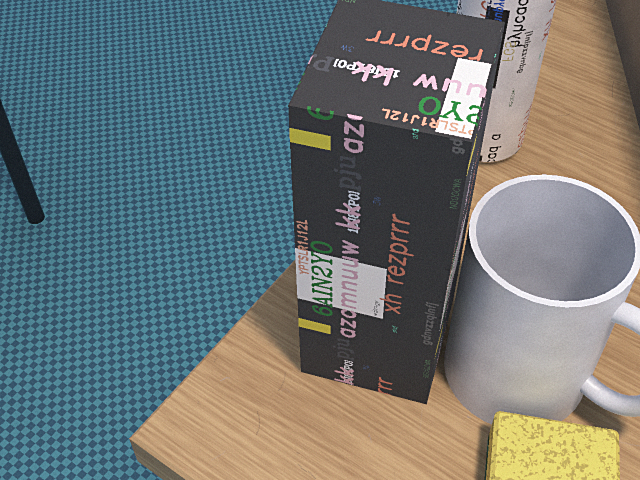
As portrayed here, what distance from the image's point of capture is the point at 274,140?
1.582 metres

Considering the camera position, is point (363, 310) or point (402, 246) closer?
point (402, 246)

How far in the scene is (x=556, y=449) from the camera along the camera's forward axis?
1.353 feet

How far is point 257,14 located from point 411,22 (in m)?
1.515

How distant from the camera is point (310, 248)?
384 mm

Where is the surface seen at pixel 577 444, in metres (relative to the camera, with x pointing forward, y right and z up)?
(0.414, 0.120, -0.095)

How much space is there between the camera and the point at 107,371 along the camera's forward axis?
1286 mm

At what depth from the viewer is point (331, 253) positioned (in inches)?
15.06

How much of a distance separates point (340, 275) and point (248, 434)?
108 mm

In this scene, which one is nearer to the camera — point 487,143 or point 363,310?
point 363,310

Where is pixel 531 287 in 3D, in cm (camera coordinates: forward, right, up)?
(47.0, 11.2, -2.5)

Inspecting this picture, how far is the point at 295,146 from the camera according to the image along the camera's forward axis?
338 millimetres

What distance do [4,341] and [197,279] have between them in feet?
0.979

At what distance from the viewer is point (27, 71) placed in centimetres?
170.5

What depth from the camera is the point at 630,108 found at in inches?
23.43

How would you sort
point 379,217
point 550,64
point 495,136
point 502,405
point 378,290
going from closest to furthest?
1. point 379,217
2. point 378,290
3. point 502,405
4. point 495,136
5. point 550,64

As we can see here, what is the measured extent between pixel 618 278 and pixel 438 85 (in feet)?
0.465

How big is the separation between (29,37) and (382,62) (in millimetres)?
1591

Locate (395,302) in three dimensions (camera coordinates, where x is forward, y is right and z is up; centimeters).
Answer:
(39.6, 3.4, -2.8)

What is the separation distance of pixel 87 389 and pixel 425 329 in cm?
95.8

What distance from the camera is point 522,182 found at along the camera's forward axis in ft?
1.335

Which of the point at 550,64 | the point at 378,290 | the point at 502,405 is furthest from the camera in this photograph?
the point at 550,64
